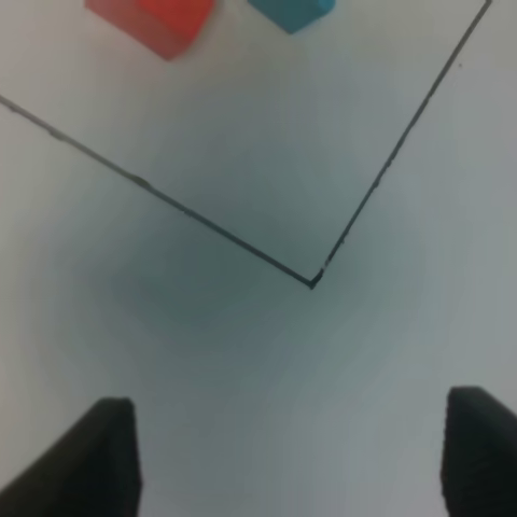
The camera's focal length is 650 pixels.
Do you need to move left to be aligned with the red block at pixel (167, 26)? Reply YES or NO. YES
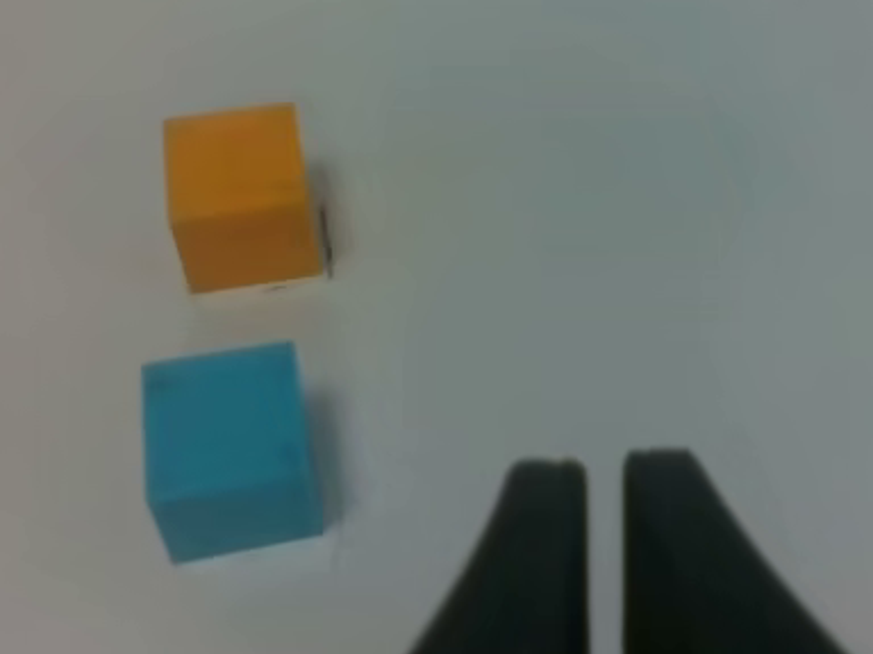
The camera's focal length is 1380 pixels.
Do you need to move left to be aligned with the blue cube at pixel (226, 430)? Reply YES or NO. YES
